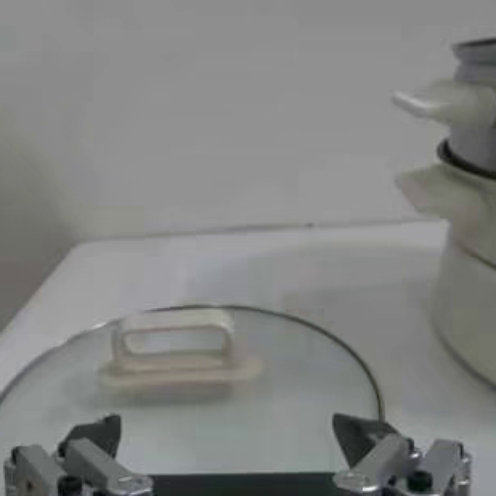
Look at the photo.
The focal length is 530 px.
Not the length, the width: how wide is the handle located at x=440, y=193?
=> 30 mm
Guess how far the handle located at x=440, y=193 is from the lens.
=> 348 mm
